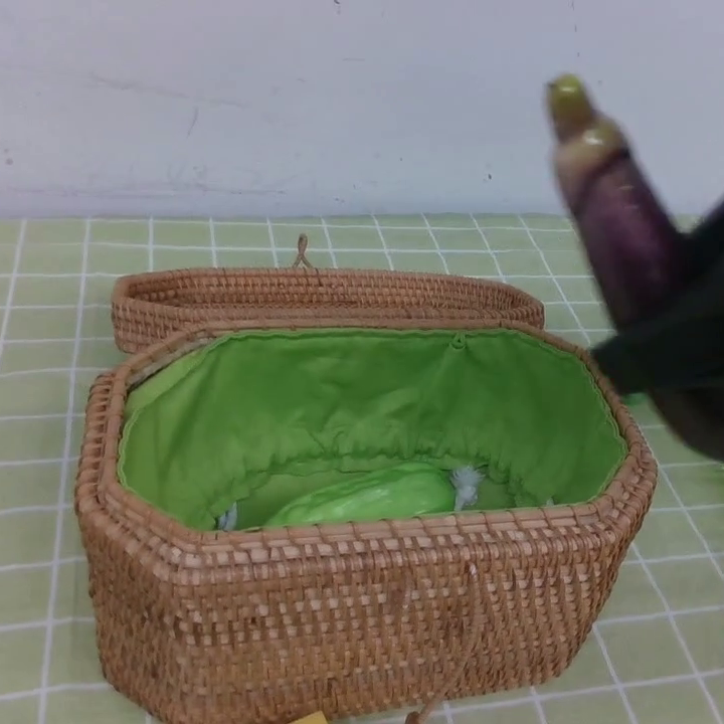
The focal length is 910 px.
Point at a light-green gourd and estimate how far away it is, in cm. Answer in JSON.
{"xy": [402, 491], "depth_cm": 51.4}
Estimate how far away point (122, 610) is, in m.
0.386
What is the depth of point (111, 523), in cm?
36.1
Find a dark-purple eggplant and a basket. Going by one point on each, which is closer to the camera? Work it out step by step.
Dark-purple eggplant: at (720, 420), depth ≈ 35.5 cm
Basket: at (345, 619), depth ≈ 39.5 cm
Depths: 35.5 < 39.5
Closer: dark-purple eggplant
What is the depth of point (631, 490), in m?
0.434
